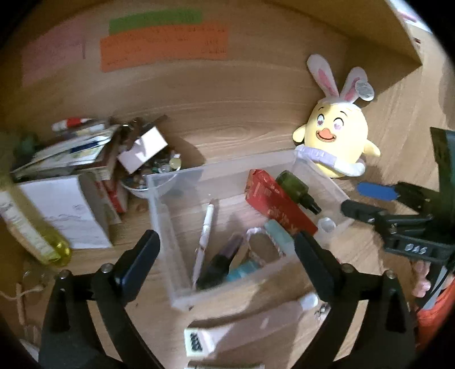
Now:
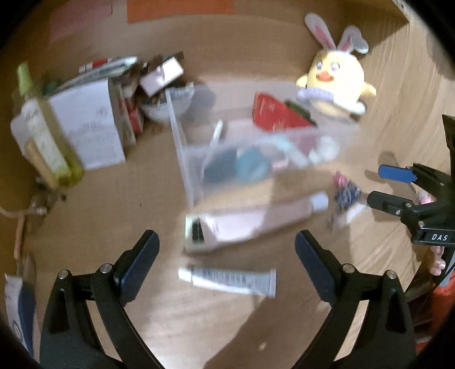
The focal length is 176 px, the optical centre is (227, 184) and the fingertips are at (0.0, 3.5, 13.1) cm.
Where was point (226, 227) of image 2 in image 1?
[221, 338]
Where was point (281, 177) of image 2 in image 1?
[274, 276]
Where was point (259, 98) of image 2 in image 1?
[253, 177]
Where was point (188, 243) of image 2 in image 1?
[188, 351]
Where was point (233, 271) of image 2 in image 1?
[228, 367]
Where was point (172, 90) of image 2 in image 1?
[155, 175]
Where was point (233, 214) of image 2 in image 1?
[227, 323]
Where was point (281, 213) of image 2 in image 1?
[272, 320]
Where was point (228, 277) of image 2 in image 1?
out of view
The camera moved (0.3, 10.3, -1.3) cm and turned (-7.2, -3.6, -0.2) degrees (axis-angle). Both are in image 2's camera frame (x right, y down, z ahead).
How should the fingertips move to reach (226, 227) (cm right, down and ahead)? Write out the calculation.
Match in image 1: (221, 338)
Lens distortion: too large to triangulate
Estimated depth ≈ 15.6 cm
Right of the camera = (x − centre x) × depth ÷ focal length = (226 − 227) × 15.6 ÷ 176 = -0.1 cm
Down from the camera = (y − centre y) × depth ÷ focal length = (227 − 184) × 15.6 ÷ 176 = 3.8 cm
From the fingertips = (right, down, depth) − fingertips = (-0.1, 3.8, 15.6) − (0.0, 3.5, 13.1) = (-0.1, 0.3, 2.5) cm
Between the fingers? no
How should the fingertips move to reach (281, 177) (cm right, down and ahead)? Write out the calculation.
Match in image 1: (274, 276)
Lens distortion: too large to triangulate
Estimated depth ≈ 22.7 cm
Right of the camera ≈ 7.2 cm
Down from the camera ≈ -0.9 cm
From the fingertips = (right, down, depth) − fingertips = (7.2, -0.9, 22.7) − (0.0, 3.5, 13.1) = (7.2, -4.4, 9.6) cm
Between the fingers? no
